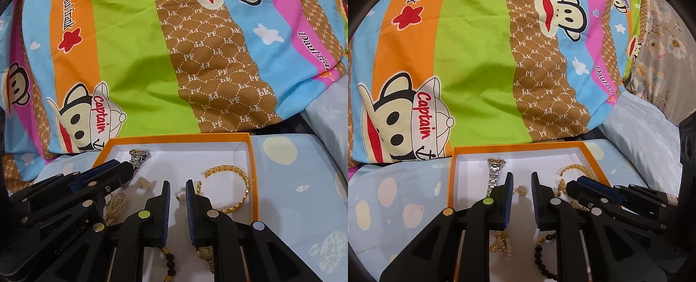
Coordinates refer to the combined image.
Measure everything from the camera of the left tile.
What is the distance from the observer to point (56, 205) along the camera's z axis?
0.06 metres

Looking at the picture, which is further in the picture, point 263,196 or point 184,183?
point 184,183

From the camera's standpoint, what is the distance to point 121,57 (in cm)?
24.0

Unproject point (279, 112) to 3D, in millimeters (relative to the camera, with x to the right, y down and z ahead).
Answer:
(157, -45, 180)

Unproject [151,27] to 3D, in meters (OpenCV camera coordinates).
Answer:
(-0.043, -0.215, 0.219)

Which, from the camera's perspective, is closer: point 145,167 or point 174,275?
point 174,275

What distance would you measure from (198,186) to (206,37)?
0.788 ft

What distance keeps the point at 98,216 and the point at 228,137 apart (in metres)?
0.15

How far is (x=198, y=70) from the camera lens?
23.6 centimetres

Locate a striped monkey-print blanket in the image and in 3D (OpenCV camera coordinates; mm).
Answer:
[140,71], at (-60, -126, 247)

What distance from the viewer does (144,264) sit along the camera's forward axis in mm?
110

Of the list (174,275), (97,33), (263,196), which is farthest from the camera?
(97,33)

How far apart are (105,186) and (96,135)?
21.8cm

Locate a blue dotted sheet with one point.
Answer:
[309, 203]

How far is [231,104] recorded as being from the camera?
8.22 inches

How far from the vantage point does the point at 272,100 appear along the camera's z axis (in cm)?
17.1

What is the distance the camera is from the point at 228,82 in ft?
0.66

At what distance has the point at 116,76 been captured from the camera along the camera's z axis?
0.828 ft

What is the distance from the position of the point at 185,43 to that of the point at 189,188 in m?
0.23
